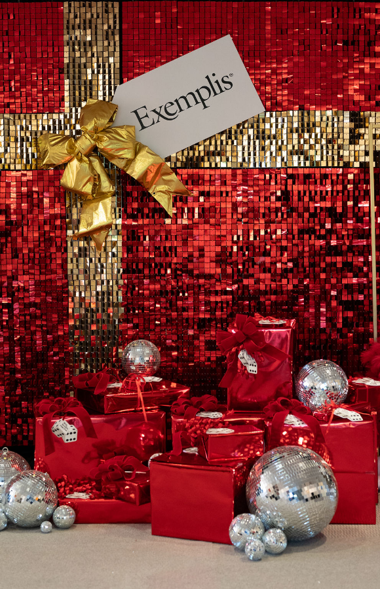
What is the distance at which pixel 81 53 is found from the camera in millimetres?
2221

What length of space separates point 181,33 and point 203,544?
6.05ft

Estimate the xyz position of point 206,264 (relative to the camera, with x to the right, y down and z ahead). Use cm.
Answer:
(7, -12, 227)

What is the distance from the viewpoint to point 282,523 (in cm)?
143

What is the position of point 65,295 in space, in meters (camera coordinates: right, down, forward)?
(-0.50, 0.00, 2.26)

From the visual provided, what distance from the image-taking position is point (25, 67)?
2.23 meters

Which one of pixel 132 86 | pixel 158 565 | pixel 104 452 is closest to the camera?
pixel 158 565

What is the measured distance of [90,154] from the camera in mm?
2193

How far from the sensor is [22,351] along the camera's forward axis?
2.26 m

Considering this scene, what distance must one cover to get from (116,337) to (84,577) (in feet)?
3.45

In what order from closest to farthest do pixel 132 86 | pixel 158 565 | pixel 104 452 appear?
1. pixel 158 565
2. pixel 104 452
3. pixel 132 86

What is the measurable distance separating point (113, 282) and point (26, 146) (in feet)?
2.11

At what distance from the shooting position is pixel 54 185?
2.25m

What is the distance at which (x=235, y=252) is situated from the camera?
2268mm

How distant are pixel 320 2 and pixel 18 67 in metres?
1.23

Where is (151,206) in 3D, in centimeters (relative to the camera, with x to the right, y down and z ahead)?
(-15, -35, 225)

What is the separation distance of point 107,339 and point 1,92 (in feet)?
3.53

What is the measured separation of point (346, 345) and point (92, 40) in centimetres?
158

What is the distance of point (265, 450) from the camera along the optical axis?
1707mm

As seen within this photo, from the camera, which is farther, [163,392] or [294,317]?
[294,317]

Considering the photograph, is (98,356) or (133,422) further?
(98,356)

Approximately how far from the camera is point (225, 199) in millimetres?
2260

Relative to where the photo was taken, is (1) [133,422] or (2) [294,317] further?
(2) [294,317]
